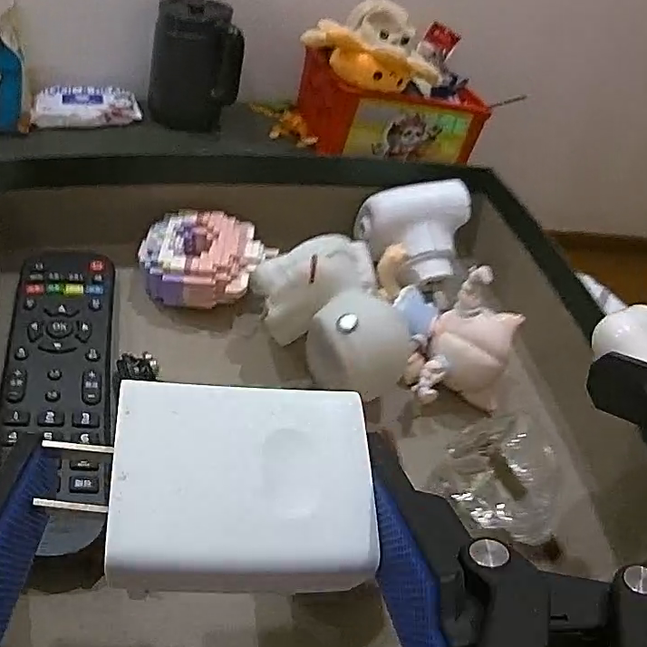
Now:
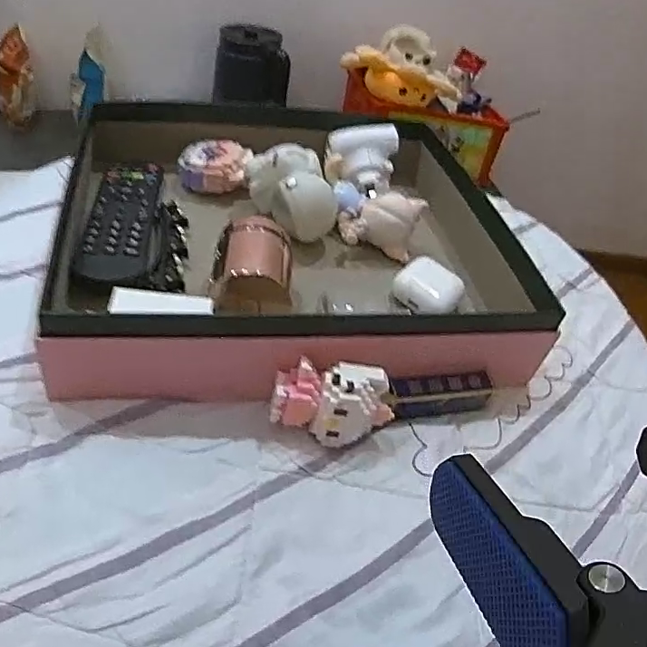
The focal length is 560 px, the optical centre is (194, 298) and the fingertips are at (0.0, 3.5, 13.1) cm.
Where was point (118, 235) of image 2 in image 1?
[55, 433]
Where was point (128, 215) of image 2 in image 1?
[67, 386]
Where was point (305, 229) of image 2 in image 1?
[364, 388]
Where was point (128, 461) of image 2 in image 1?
out of view
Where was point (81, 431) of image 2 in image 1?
out of view
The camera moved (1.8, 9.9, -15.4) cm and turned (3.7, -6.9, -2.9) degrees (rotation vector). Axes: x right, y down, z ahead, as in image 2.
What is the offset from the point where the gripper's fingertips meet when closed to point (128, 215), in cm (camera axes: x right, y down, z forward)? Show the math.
In image 1: (67, 386)
Lens distortion: small
With the camera's turn undone = (67, 386) rotated by (-3.7, 6.9, 2.9) degrees = (130, 417)
Disparity in y = 417 - 215 = 202 px
Pixels from centre = 417 - 298 = 119 px
Depth = (focal length * move down - pixels from centre * move ahead) / disparity = (560 * 9.9 - 119 * (-15.4)) / 202 = (5544 - (-1832.6)) / 202 = 7376.6 / 202 = 36.5 cm
Right of the camera = (x - centre x) * depth / focal length = (128 - 194) * 36.5 / 560 = -4.3 cm
Down from the camera = (y - centre y) * depth / focal length = (215 - 298) * 36.5 / 560 = -5.4 cm
From the fingertips = (right, down, depth) - fingertips = (-4.3, -5.4, 36.5) - (0.0, 3.5, 13.1) = (-4.3, -8.9, 23.4) cm
Would closing now pinch that exact spot? no
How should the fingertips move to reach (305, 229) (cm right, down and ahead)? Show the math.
In image 1: (364, 388)
Lens distortion: small
With the camera's turn undone = (364, 388) rotated by (-3.7, 6.9, 2.9) degrees = (438, 441)
Disparity in y = 441 - 229 = 212 px
Pixels from centre = 441 - 298 = 143 px
Depth = (focal length * move down - pixels from centre * move ahead) / disparity = (560 * 9.9 - 143 * (-15.4)) / 212 = (5544 - (-2202.2)) / 212 = 7746.2 / 212 = 36.5 cm
Right of the camera: about 7.4 cm
Down from the camera: about -4.6 cm
From the fingertips = (right, down, depth) - fingertips = (7.4, -4.6, 36.5) - (0.0, 3.5, 13.1) = (7.4, -8.1, 23.4) cm
Would closing now pinch that exact spot? no
